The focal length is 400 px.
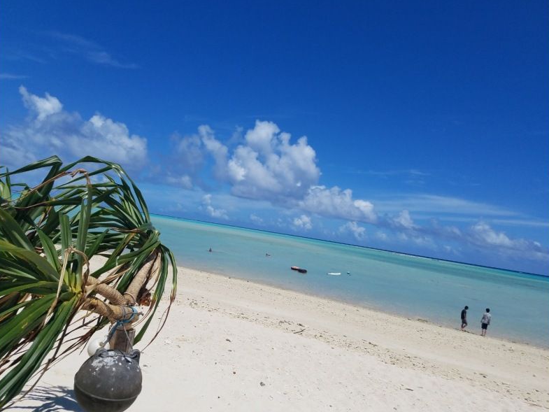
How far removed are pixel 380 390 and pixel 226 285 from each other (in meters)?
11.9

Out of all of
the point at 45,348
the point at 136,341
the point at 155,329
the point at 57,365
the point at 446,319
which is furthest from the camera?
the point at 446,319

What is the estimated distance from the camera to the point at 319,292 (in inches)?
840

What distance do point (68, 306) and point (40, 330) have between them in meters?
0.19

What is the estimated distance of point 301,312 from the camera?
1401 centimetres

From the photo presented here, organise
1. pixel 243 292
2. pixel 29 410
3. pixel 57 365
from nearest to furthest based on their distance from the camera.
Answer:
pixel 29 410, pixel 57 365, pixel 243 292

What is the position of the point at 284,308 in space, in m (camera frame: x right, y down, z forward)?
(0.38, 3.69, 14.28)

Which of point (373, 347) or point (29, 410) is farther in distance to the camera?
point (373, 347)

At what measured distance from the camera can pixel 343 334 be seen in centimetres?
1119

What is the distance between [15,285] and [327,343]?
805cm

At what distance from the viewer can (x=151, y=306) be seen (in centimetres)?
288

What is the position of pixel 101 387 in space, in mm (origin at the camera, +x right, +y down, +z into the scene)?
(-1044, 1095, 2387)

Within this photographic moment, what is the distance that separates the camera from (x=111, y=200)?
9.90 ft

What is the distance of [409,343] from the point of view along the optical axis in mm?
12109

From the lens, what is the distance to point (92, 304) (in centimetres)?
237

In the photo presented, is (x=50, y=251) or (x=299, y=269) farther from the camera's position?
(x=299, y=269)

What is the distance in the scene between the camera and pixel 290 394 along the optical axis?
550cm

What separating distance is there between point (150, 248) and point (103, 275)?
10.3 m

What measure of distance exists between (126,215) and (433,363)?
9393 mm

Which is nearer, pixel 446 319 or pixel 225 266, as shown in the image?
pixel 446 319

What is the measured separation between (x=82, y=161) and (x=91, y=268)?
13.7 metres

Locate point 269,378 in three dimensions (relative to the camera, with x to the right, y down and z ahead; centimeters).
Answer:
(-7, 259, 592)

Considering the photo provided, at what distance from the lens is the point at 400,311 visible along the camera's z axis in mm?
19225
